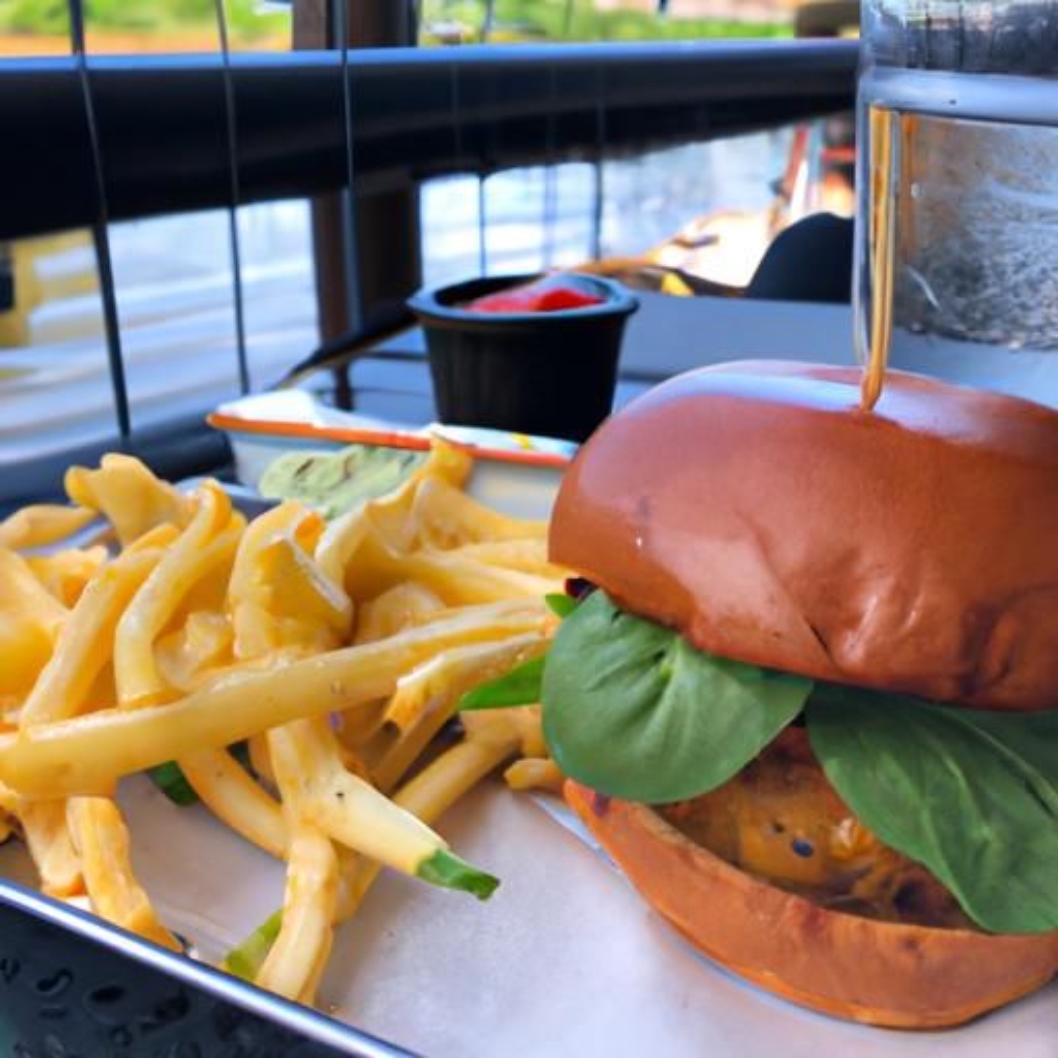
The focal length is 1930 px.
For my lab report, what is the width of the french fry at [300, 883]? Round it.
0.01 metres
Am I right that the spinach leaf at [654, 707] is wider than 0.03 metres?
1. No 2. Yes
2
